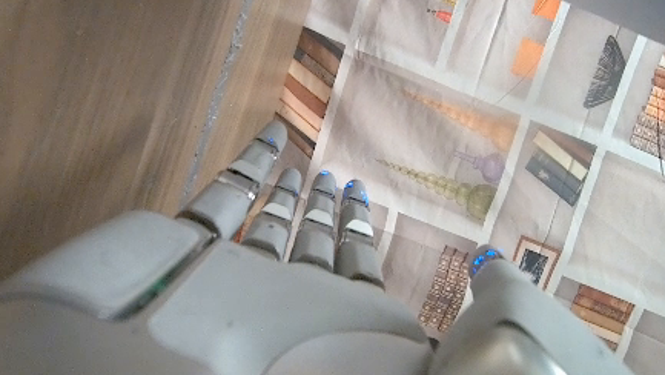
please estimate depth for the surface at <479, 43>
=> 555 millimeters
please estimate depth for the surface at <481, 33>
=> 554 millimeters
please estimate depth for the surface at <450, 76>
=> 560 millimeters
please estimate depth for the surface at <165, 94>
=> 221 millimeters
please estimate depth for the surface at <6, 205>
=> 138 millimeters
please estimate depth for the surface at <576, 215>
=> 573 millimeters
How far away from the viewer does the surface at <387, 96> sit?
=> 565 millimeters
